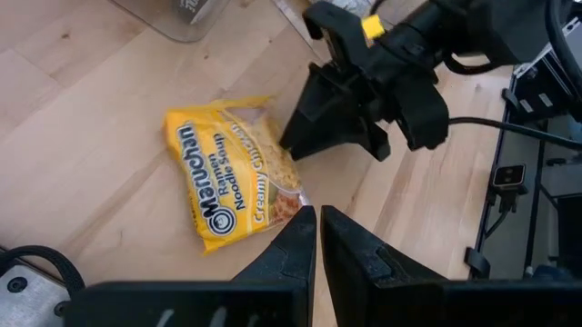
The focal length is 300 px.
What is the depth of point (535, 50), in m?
0.205
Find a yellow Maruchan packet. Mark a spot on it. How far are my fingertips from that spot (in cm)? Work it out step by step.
Where the fingertips would meet: at (320, 217), depth ≈ 11.0 cm
Yellow Maruchan packet: at (247, 196), depth ≈ 25.4 cm
Ahead = object depth − fingertip depth = 25.4 − 11.0 = 14.4 cm
Right of the fingertips ≈ -4.9 cm
Down from the fingertips ≈ 0.7 cm
Distance = √(ahead² + right² + down²) = √(14.4² + (-4.9)² + 0.7²) = 15.2 cm
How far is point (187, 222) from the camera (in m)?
0.258
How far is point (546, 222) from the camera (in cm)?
224.1
